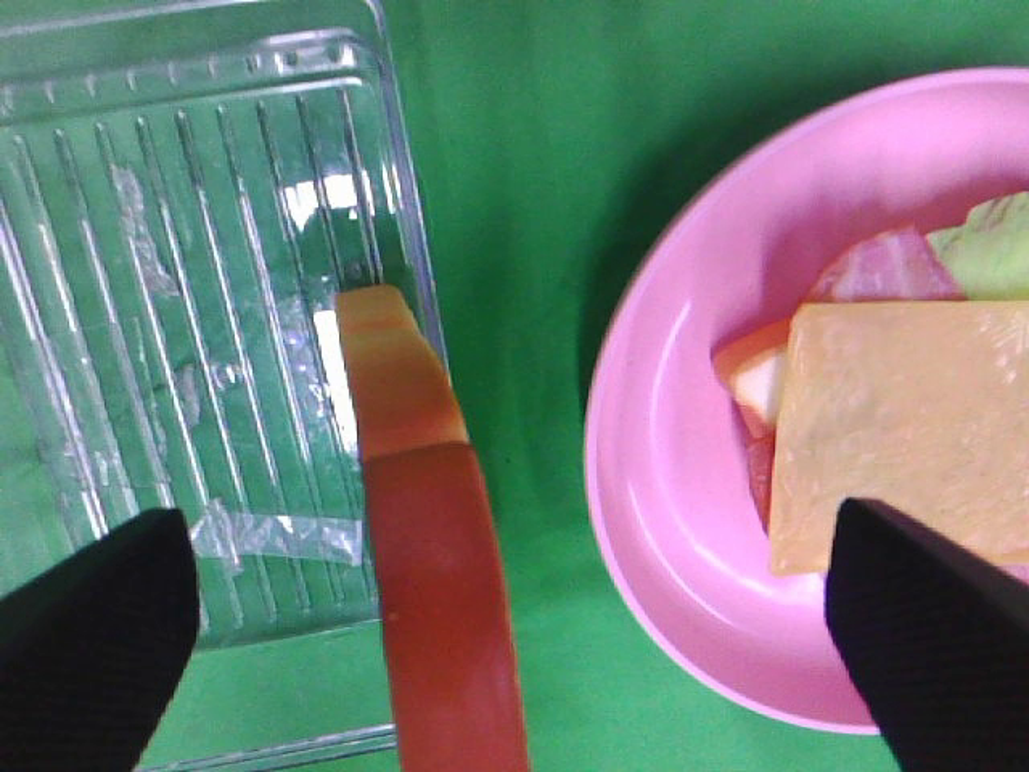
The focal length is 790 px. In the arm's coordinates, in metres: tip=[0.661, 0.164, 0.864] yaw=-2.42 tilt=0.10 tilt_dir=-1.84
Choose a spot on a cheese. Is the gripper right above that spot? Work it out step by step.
Cheese: at (899, 441)
Spot straight below the gripper: (510, 559)
Offset right in the image ≈ 0.121 m
Offset up in the image ≈ -0.023 m (measured in the arm's xy plane; from this camera angle, the point appears above the landing spot)
Image right, in the arm's axes = (cos(yaw), sin(yaw)) = (cos(-2.42), sin(-2.42)) = (-0.751, -0.661)
Image up, in the arm's axes = (-sin(yaw), cos(yaw)) = (0.661, -0.751)
Move = offset right × image right + offset up × image up = 0.121 × (-0.751, -0.661) + (-0.023) × (0.661, -0.751) = (-0.106, -0.063) m
New position = tip + move = (0.661, 0.164) + (-0.106, -0.063) = (0.555, 0.101) m
Distance to move = √((-0.106)² + (-0.063)²) = 0.123 m
Lined up (within 0.02 m)? 0.123 ≥ 0.02, so no
